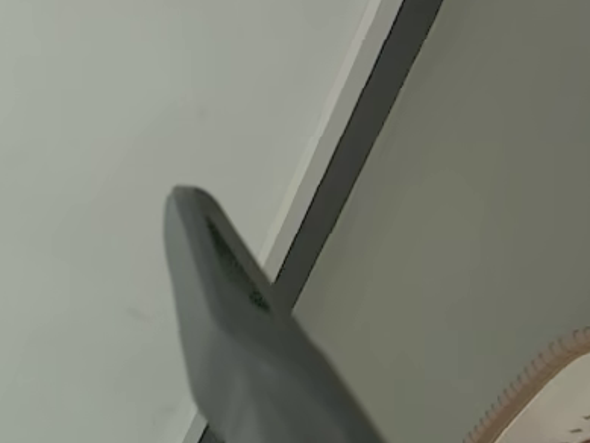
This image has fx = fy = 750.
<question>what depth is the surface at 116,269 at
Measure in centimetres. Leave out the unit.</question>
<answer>83.4</answer>
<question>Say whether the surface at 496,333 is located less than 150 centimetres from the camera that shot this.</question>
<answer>yes</answer>
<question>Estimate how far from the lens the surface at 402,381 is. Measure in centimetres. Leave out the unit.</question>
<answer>80.0</answer>
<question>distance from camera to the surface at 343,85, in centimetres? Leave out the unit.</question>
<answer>78.8</answer>
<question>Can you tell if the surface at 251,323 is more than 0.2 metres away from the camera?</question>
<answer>no</answer>
